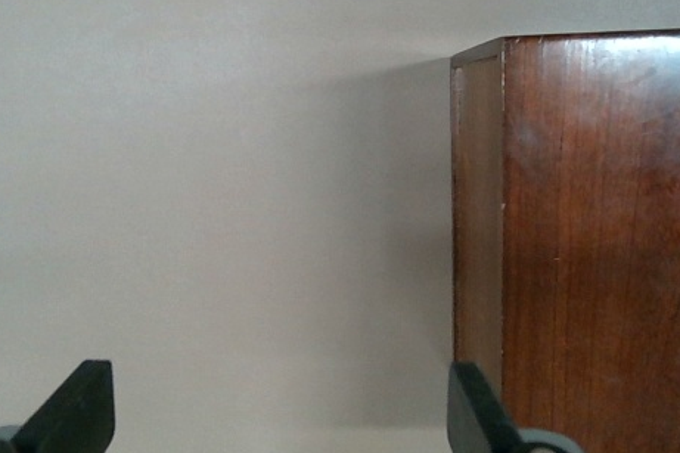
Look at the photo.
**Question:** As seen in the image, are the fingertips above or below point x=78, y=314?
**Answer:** below

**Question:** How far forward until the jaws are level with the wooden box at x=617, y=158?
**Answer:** 8.8in

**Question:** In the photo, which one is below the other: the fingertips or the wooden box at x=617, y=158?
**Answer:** the fingertips

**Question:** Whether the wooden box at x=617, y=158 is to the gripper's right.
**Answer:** yep

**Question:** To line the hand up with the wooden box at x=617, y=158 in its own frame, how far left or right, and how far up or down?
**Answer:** right by 8.3in, up by 2.2in

